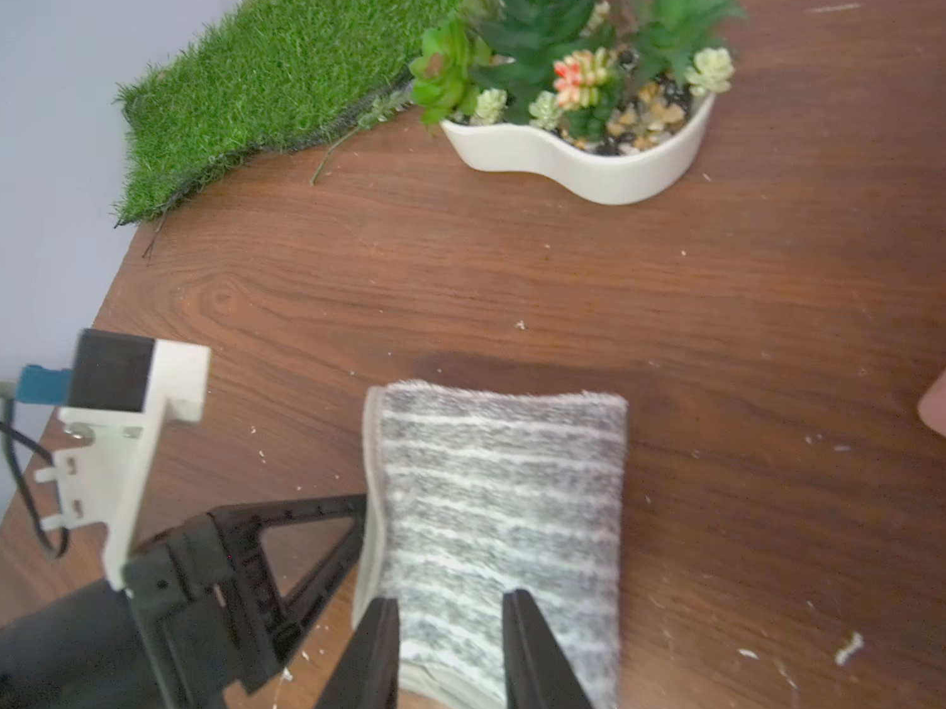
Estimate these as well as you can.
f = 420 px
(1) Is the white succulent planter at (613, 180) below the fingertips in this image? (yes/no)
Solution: No.
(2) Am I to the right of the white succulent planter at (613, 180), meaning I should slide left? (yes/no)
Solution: No.
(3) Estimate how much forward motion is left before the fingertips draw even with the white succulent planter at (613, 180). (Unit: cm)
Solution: 17.5 cm.
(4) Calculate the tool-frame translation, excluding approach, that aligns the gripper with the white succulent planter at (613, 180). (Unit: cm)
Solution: Right 9.3 cm, then up 7.4 cm.
